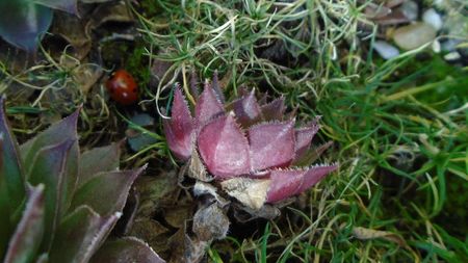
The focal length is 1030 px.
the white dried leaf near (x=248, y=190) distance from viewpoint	20.1 centimeters
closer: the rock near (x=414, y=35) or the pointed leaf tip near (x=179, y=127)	The pointed leaf tip
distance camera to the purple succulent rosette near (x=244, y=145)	19.7 centimeters
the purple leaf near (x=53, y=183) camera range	18.8 centimeters
